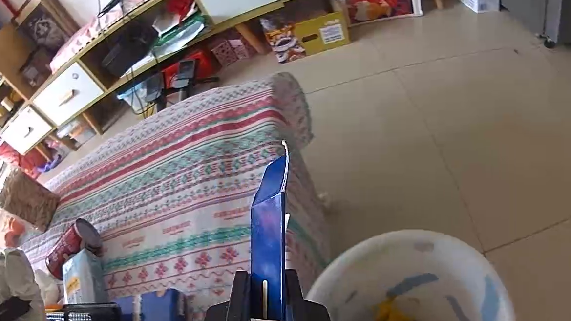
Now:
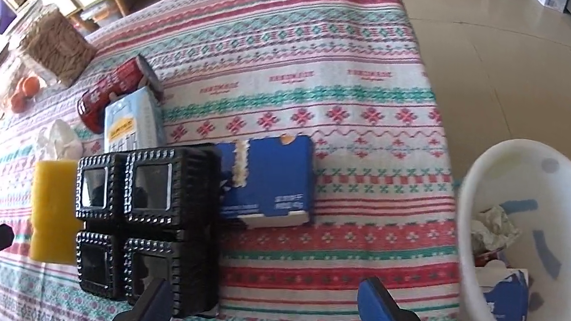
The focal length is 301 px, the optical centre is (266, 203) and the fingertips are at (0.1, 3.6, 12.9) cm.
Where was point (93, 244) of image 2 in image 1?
out of view
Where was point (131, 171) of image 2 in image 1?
out of view
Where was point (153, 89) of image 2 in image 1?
[91, 248]
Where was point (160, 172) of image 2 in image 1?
out of view
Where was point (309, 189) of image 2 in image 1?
out of view
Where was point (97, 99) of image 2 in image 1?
[56, 258]
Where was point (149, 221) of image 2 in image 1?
out of view
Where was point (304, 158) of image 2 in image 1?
[169, 307]
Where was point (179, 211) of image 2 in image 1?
out of view
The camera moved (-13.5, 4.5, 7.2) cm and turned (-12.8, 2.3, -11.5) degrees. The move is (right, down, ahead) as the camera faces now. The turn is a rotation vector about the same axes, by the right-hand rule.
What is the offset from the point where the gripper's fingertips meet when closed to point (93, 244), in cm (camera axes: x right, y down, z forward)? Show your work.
Same point in image 1: out of view, so can't triangulate
Estimated depth ≈ 18.3 cm
Right of the camera ≈ -12.0 cm
Down from the camera ≈ 2.8 cm
From the fingertips = (right, down, depth) − fingertips = (-12.0, 2.8, 18.3) − (0.1, 3.6, 12.9) = (-12.1, -0.8, 5.4) cm
Between the fingers? no
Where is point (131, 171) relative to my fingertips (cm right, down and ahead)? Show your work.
Same point in image 1: out of view, so can't triangulate
Estimated depth ≈ 17.4 cm
Right of the camera ≈ -8.4 cm
Down from the camera ≈ -2.0 cm
From the fingertips = (right, down, depth) − fingertips = (-8.4, -2.0, 17.4) − (0.1, 3.6, 12.9) = (-8.5, -5.6, 4.5) cm
Between the fingers? no
